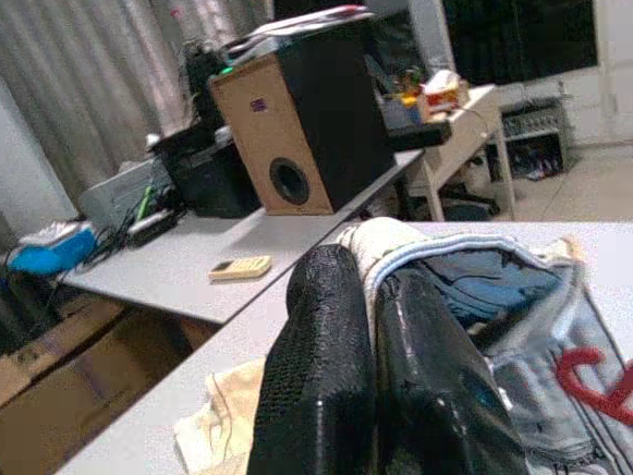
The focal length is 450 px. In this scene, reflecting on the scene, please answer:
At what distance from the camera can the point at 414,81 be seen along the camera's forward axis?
1.127 metres

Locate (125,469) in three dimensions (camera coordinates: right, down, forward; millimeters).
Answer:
(-195, 237, 455)

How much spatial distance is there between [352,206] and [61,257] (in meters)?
0.801

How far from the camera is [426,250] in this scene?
0.087 metres

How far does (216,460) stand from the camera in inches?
15.27

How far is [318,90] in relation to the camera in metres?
0.838

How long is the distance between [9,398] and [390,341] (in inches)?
49.21

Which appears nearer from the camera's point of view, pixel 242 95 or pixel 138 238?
pixel 242 95

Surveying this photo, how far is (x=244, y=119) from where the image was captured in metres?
0.894

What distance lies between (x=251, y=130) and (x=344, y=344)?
87.9 centimetres

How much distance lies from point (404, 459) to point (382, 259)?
3.4 centimetres

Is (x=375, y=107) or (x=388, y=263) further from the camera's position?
(x=375, y=107)

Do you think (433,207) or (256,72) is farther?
(433,207)

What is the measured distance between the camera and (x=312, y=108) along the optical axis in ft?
2.733

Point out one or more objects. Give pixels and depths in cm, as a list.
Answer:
- speaker (299, 135): 83.7 cm
- remote (241, 267): 78.5 cm

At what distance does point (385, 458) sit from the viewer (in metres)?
0.064

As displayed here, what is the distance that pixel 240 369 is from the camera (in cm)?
47.8

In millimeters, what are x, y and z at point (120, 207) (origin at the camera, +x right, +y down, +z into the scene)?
(-551, -84, 1250)
